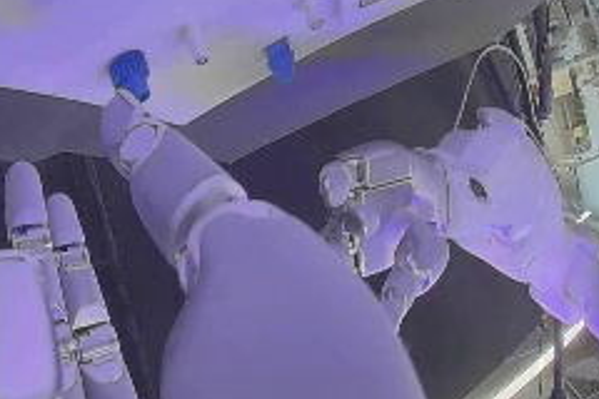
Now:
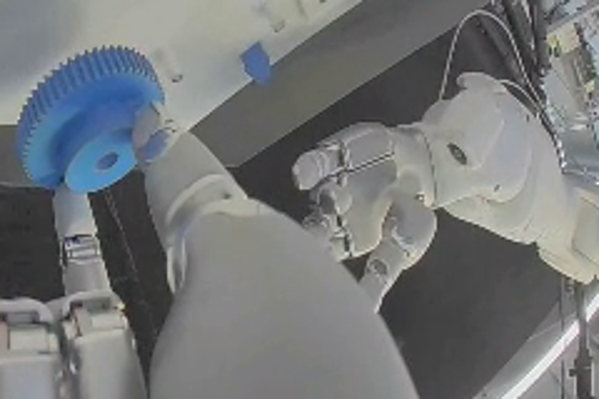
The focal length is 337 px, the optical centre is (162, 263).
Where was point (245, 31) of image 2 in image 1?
[279, 21]
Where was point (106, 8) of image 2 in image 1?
out of view
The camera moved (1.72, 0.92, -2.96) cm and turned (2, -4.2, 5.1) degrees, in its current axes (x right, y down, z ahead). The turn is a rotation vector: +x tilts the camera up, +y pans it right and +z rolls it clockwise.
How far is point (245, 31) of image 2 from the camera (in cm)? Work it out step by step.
In image 1: (279, 21)
Lens distortion: too large to triangulate
Depth by eye ~ 22.3 cm
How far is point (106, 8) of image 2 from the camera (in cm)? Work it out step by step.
In image 1: out of view, so can't triangulate
Depth by eye ~ 14.6 cm
